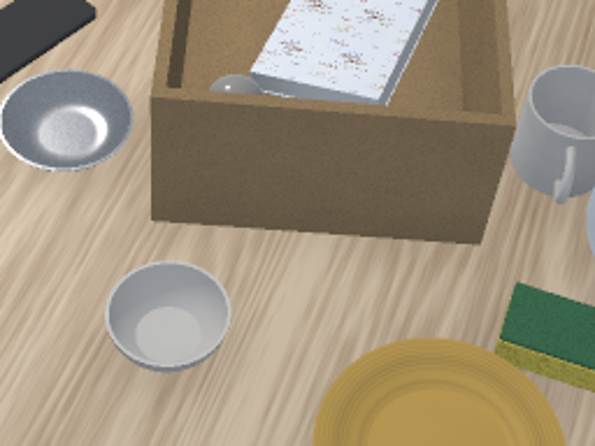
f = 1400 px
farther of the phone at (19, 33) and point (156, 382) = The phone at (19, 33).
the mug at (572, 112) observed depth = 1.35 metres.
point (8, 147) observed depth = 1.28 metres.
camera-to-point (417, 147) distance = 1.17 metres.
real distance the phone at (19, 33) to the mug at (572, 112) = 0.55 metres.
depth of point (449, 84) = 1.39 metres.
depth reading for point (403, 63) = 1.32 metres.
